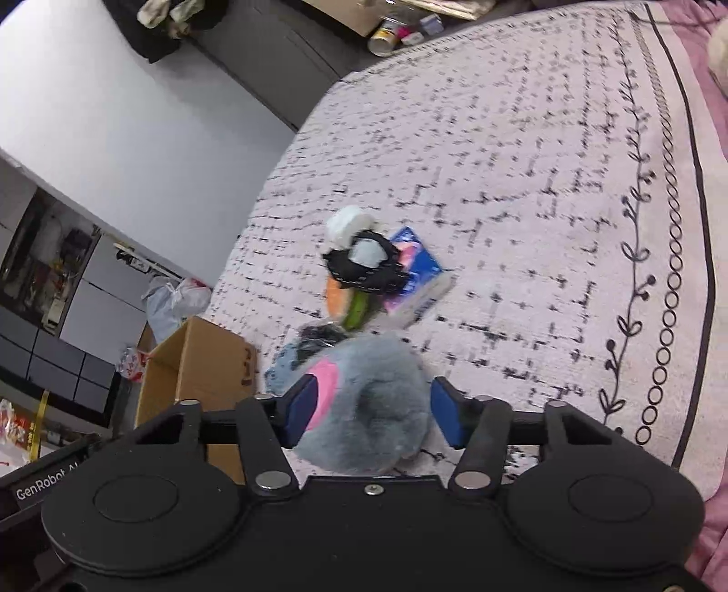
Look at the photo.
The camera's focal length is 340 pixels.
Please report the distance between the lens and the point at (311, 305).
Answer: Approximately 366 millimetres.
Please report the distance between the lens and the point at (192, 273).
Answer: Approximately 1363 millimetres.
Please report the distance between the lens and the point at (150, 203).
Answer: Approximately 1170 millimetres.
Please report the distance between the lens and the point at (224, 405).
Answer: Approximately 317 millimetres.
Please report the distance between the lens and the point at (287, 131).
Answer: Approximately 1618 millimetres.
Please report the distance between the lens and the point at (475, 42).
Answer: Approximately 393 millimetres.
